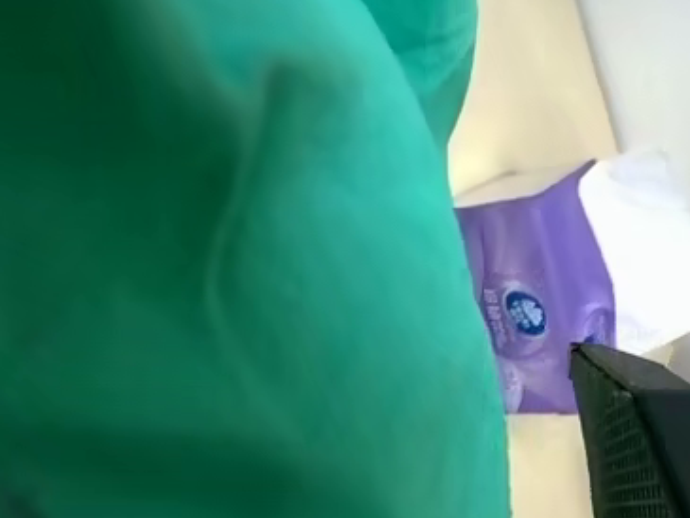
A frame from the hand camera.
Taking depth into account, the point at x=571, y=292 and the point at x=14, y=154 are thirty-two centimetres apart.
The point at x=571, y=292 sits thirty-seven centimetres from the camera.
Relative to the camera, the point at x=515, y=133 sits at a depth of forty-eight centimetres.
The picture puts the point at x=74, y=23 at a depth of seven centimetres.
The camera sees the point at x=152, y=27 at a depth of seven centimetres.
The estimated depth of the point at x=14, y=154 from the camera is eight centimetres.
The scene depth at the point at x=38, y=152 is eight centimetres.
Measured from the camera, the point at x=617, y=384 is eight centimetres away.
